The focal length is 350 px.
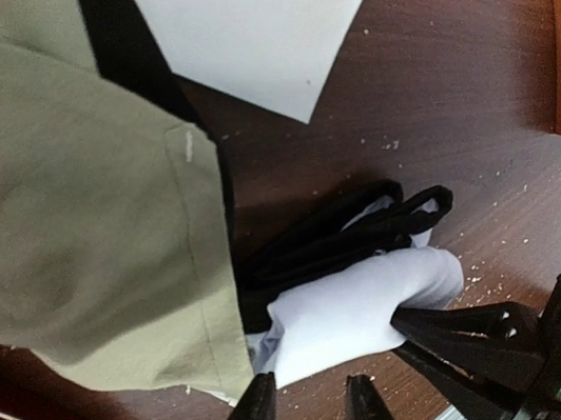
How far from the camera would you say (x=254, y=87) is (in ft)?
0.409

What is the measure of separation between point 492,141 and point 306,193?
0.163 m

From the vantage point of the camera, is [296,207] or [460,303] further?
[460,303]

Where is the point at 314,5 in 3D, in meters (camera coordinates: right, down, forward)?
(0.012, -0.079, 0.122)

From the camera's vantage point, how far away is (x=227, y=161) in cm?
13.3

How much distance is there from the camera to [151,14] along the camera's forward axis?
101 mm

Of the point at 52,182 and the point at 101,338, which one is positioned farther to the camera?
the point at 101,338

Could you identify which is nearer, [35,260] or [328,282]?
[35,260]

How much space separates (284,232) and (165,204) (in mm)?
73

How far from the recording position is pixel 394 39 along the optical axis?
0.155 metres

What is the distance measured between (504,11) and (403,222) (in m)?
0.190

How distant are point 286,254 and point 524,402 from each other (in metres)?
0.126

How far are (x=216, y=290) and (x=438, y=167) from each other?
15.1cm

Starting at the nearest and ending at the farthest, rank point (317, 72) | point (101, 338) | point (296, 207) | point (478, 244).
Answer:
point (101, 338)
point (317, 72)
point (296, 207)
point (478, 244)

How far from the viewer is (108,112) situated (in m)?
0.073

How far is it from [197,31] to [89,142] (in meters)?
0.061

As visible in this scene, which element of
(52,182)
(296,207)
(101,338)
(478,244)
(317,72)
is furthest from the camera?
(478,244)

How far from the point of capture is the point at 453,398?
0.439ft

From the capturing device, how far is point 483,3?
18.2 cm

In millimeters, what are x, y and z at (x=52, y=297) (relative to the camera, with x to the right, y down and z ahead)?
(-59, 22, 77)

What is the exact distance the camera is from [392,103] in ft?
0.542

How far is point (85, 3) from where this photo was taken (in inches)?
3.23

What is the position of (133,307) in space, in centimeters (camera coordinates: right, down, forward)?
(-4.3, 2.8, 9.6)
